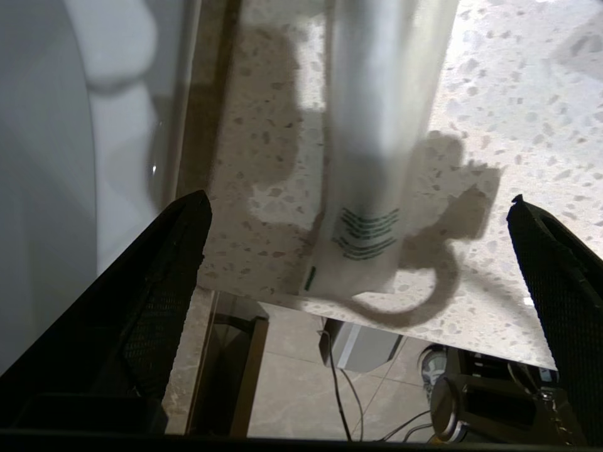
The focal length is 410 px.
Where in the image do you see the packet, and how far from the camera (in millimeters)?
[374,157], 120 millimeters

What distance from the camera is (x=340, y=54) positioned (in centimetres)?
11.6

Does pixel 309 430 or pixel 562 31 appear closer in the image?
pixel 562 31

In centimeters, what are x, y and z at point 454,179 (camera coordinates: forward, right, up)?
(13.8, 5.3, 1.6)

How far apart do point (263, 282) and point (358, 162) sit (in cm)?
6.9

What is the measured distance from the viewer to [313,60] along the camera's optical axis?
123 millimetres

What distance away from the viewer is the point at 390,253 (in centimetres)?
14.4

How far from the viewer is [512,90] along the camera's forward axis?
12.2 centimetres

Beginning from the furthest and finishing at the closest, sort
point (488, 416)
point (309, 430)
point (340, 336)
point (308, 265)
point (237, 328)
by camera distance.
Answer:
point (309, 430)
point (237, 328)
point (340, 336)
point (488, 416)
point (308, 265)

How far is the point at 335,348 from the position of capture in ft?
3.45

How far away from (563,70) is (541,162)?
29 millimetres

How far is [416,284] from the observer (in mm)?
162

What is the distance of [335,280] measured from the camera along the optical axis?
0.14 m

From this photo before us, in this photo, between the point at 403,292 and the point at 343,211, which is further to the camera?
the point at 403,292

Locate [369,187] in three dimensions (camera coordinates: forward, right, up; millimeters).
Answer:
(124, 21, 12)

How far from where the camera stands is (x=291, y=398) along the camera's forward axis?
154.1cm

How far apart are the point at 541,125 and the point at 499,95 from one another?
0.058 ft

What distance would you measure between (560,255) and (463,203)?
46 millimetres
